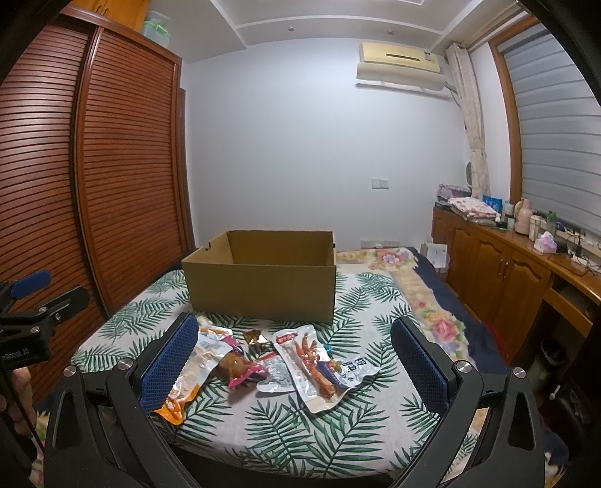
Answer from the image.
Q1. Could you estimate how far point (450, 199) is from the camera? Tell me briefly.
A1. About 5.4 ft from the camera.

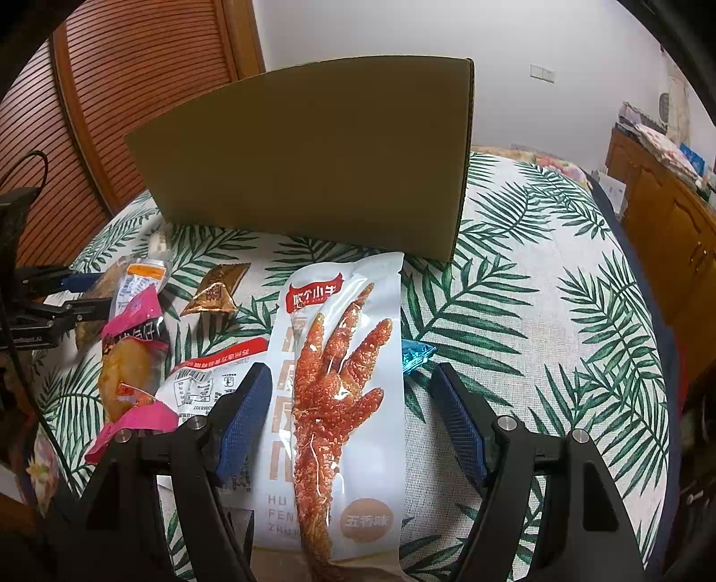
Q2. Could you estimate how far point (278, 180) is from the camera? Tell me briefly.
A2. About 0.5 ft from the camera.

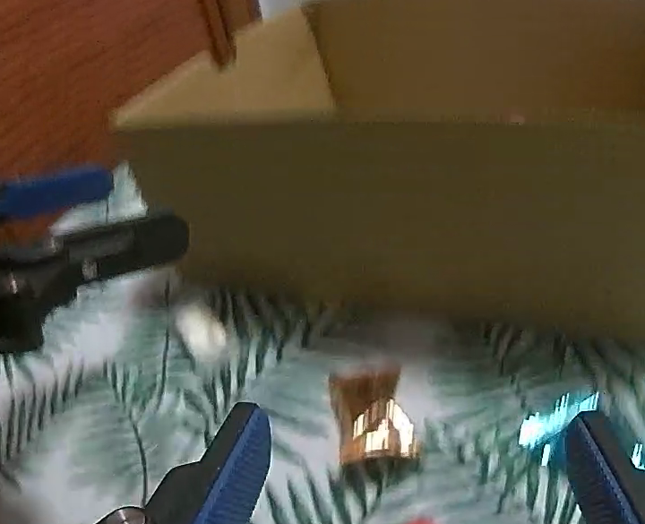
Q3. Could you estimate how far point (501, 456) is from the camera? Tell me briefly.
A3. About 0.7 ft from the camera.

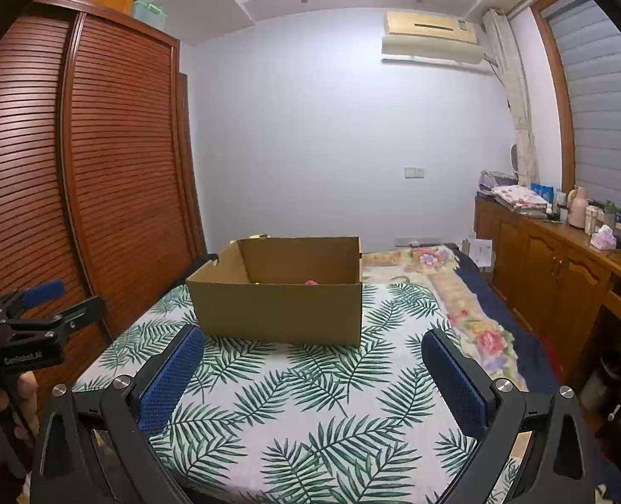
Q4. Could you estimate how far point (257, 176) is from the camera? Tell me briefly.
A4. About 7.3 ft from the camera.

